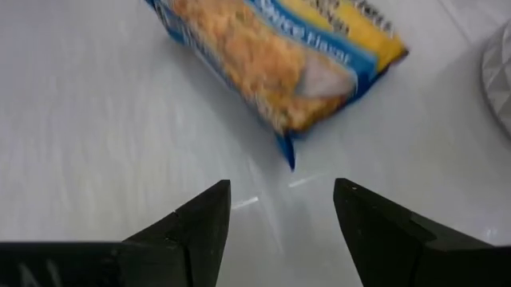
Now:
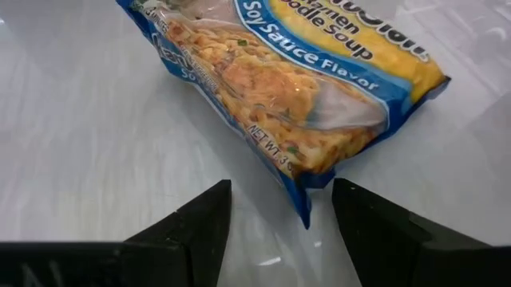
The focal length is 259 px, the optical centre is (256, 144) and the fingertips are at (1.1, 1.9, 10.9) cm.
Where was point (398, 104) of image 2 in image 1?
[366, 75]
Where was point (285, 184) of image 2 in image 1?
[277, 139]
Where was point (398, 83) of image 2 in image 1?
[367, 56]
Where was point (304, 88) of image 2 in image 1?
[293, 62]
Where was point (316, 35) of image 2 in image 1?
[303, 9]
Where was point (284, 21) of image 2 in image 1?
out of view
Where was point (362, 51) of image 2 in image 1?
[340, 25]
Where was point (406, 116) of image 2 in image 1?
[370, 83]
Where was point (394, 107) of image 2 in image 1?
[362, 77]
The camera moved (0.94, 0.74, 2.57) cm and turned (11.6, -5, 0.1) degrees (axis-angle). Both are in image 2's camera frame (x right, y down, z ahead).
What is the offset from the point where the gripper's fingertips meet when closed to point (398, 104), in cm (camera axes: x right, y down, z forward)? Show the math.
In image 1: (366, 75)
Lens distortion: small
Without the rotation = (366, 75) rotated by (-11.6, 5, -0.1) degrees = (390, 127)
Parallax in y = 127 - 104 = 23 px
Pixels from centre = 127 - 144 = -17 px
Depth = (focal length * move down - pixels from centre * move ahead) / parallax = (259 * 0.74 - (-17) * 2.57) / 23 = (191.66 - (-43.69)) / 23 = 235.35 / 23 = 10.2 cm
Right of the camera = (x - centre x) * depth / focal length = (398 - 256) * 10.2 / 259 = 5.6 cm
Down from the camera = (y - centre y) * depth / focal length = (104 - 144) * 10.2 / 259 = -1.6 cm
Offset = (right, down, depth) - fingertips = (5.6, -1.6, 10.2) - (1.1, 1.9, 10.9) = (4.5, -3.5, -0.7) cm
Between the fingers? no
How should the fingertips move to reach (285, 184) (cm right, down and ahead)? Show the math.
In image 1: (277, 139)
Lens distortion: small
Without the rotation = (277, 139) rotated by (-11.6, 5, -0.1) degrees = (301, 192)
Parallax in x = 301 - 285 = 16 px
Pixels from centre = 301 - 256 = 45 px
Depth = (focal length * move right - pixels from centre * move ahead) / parallax = (259 * 0.94 - 45 * 2.57) / 16 = (243.46 - 115.65) / 16 = 127.81 / 16 = 8.0 cm
Right of the camera = (x - centre x) * depth / focal length = (285 - 256) * 8.0 / 259 = 0.9 cm
Down from the camera = (y - centre y) * depth / focal length = (184 - 144) * 8.0 / 259 = 1.2 cm
Offset = (right, down, depth) - fingertips = (0.9, 1.2, 8.0) - (1.1, 1.9, 10.9) = (-0.2, -0.7, -2.9) cm
Between the fingers? maybe
